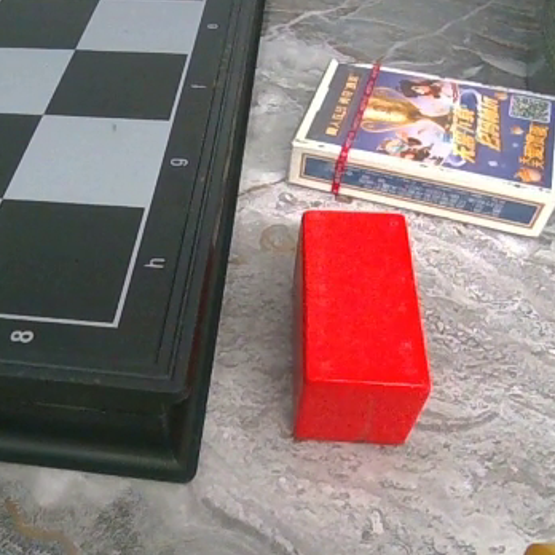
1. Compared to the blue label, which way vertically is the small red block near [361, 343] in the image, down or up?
down
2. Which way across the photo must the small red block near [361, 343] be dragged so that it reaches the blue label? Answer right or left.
right
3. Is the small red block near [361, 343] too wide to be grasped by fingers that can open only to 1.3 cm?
yes
